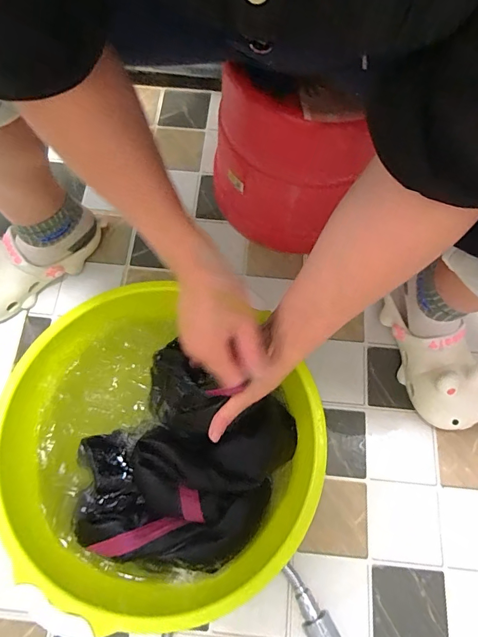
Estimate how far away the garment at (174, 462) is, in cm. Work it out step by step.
Endpoints: (204, 370), (98, 556)
Actual size ≈ 23.9 cm
Apparent size = √((204 − 98)² + (556 − 370)²) = 214 px
Focal length ≈ 390 px
Depth = focal length × actual size ÷ apparent size = 390 × 23.9 ÷ 214 = 43.6 cm
